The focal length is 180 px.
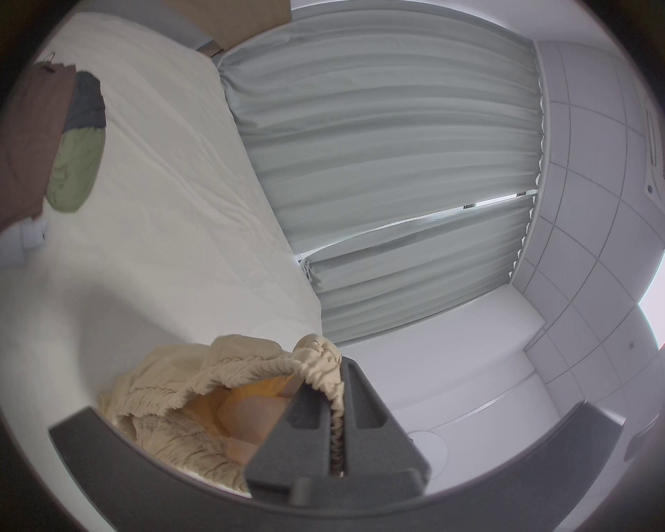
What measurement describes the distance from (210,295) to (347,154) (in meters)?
1.015

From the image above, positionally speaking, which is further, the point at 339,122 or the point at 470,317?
the point at 470,317

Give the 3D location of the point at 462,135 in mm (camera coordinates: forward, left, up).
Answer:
(887, -898, 900)

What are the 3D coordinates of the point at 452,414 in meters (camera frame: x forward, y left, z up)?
(1.280, -1.222, -1.511)

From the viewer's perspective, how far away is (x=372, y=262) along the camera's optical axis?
56.18 inches

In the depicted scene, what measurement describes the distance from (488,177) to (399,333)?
1.855 meters

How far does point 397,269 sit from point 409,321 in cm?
87.8

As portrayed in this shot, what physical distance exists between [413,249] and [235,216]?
4.220ft

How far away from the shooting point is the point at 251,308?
0.567 meters

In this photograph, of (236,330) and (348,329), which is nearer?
(236,330)

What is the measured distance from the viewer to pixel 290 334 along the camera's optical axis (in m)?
0.808

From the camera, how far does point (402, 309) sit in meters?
1.842

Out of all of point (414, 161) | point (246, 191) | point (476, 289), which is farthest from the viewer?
point (476, 289)

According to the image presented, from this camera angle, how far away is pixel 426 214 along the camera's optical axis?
1.260 meters

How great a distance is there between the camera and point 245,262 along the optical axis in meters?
0.621

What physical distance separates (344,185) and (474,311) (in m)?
2.197

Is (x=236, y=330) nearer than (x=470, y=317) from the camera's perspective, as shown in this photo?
Yes

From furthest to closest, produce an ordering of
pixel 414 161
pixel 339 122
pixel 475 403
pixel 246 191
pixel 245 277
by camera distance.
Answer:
pixel 475 403, pixel 414 161, pixel 339 122, pixel 246 191, pixel 245 277

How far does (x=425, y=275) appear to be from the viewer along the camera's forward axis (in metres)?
1.608

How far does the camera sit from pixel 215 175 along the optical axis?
0.529m

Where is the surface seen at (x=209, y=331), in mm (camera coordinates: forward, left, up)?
(356, 288, -153)

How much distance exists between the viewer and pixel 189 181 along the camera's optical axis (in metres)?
0.391

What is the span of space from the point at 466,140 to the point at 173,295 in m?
1.688
